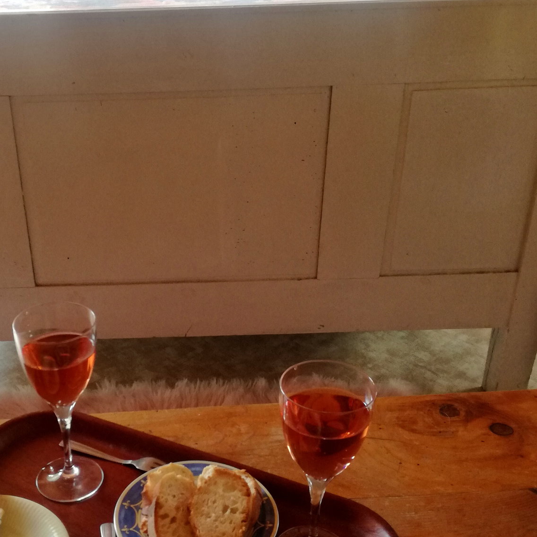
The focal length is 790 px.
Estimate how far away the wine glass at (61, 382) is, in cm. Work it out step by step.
Edges: (53, 302), (63, 502)
True size ~ 20.0 cm
Size in pixels = sqrt((63 - 53)**2 + (502 - 302)**2) = 200 px
Depth = focal length * true size / size in pixels = 790 * 20.0 / 200 = 79.0 cm
